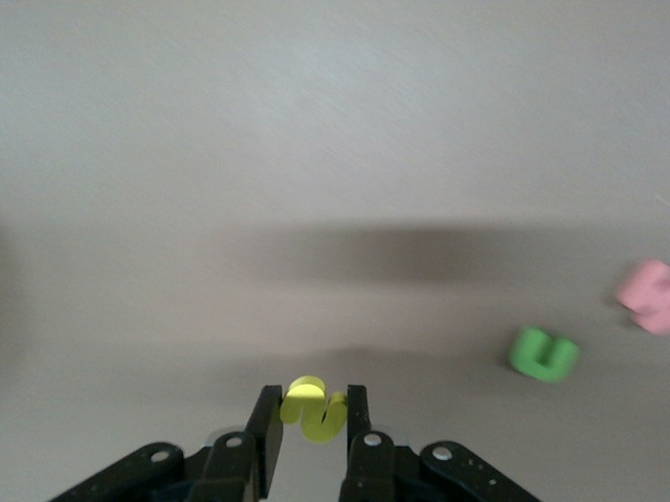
If you scanned the image starting at its right edge, which would you reach last, the green letter @ [543, 355] or the pink letter @ [648, 296]? the green letter
If one sentence says the green letter @ [543, 355] is not left of centre and another says the green letter @ [543, 355] is not right of centre, which sentence is wrong, the first or the second? the second
Suppose a robot must pull the pink letter @ [648, 296], not push it, so it lines up with the image centre. Which side of the pink letter @ [648, 296] should the gripper hold, left or right? left
